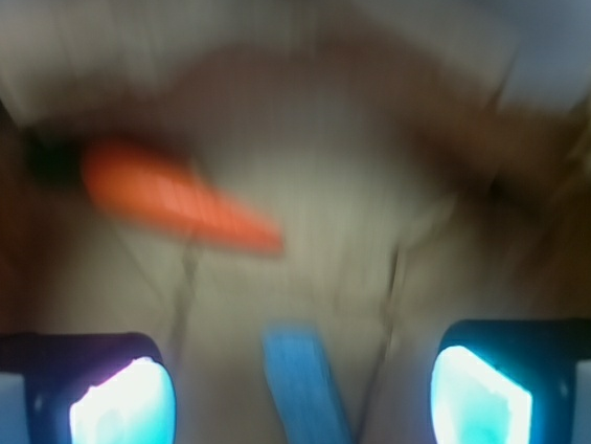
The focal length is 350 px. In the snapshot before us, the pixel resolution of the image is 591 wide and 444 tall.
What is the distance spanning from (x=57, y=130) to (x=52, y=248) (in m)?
0.06

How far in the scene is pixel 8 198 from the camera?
0.526 feet

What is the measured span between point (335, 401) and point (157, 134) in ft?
0.55

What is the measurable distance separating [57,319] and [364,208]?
177 millimetres

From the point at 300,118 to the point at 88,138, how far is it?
112mm

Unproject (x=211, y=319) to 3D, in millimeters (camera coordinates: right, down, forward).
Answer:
(-44, 51, 178)

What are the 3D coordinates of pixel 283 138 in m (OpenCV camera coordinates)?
(-0.006, -0.044, 0.184)

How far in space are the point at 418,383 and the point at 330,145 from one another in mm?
131

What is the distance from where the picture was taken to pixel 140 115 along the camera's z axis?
0.18 metres

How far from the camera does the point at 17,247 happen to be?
0.548 feet

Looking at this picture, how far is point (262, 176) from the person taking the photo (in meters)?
0.19

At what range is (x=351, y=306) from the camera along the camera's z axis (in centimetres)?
17.9

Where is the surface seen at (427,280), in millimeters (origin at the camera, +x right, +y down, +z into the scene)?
(68, 30, 177)

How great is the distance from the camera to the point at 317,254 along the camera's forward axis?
183mm

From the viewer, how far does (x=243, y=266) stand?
0.18 meters

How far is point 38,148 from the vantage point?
0.543 feet

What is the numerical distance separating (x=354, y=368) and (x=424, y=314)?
45mm

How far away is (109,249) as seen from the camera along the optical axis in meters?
0.18
